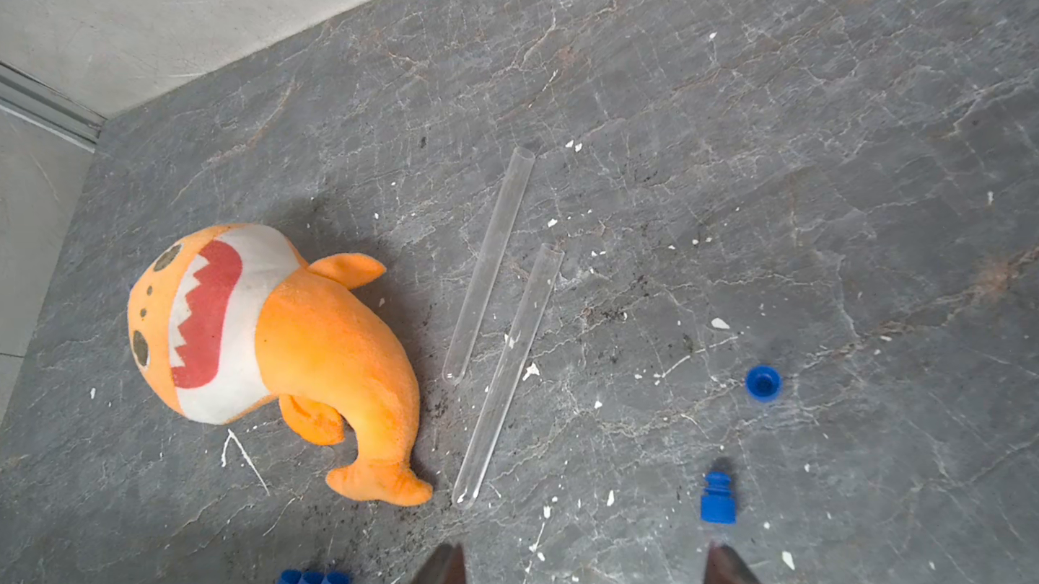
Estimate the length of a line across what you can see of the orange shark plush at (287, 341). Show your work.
Real size ≈ 18.5 cm
Endpoints: (146, 270), (419, 408)
Size in pixels = √((419 − 146)² + (408 − 270)²) = 306 px
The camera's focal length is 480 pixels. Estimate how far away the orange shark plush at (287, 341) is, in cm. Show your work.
Depth = focal length × real size ÷ size in pixels = 480 × 18.5 ÷ 306 = 29.0 cm
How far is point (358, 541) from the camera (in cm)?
29.7
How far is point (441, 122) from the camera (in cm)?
37.6
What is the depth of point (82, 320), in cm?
48.8
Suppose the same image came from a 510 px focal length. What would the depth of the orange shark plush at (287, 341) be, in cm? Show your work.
Depth = focal length × real size ÷ size in pixels = 510 × 18.5 ÷ 306 = 30.8 cm
